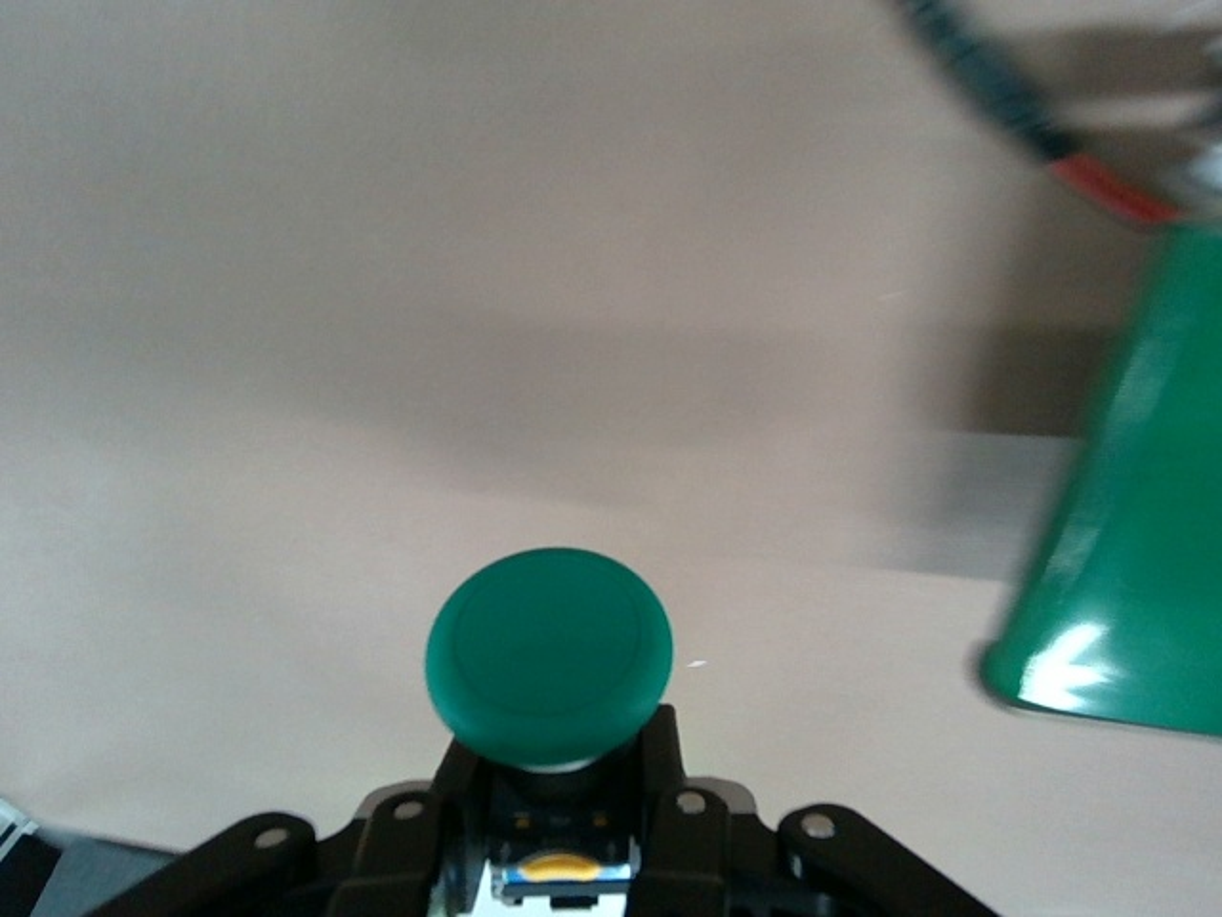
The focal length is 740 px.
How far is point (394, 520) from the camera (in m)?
0.334
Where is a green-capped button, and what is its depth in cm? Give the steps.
Position in the image: (548, 648)
Opposite edges: (426, 658), (671, 658)
Size in the image = 671 − 426 = 245 px
Actual size ≈ 4.1 cm
Depth = focal length × actual size ÷ size in the image = 740 × 4.1 ÷ 245 = 12.4 cm
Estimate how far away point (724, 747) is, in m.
0.412
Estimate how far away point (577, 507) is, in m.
0.305
